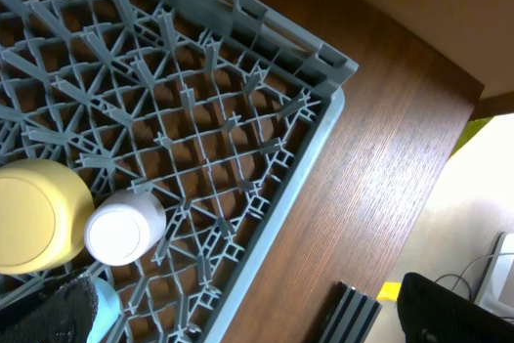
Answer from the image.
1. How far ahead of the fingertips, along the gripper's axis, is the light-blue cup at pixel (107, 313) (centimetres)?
Roughly 16.9 centimetres.
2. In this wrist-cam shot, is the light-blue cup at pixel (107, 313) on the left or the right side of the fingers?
Left.
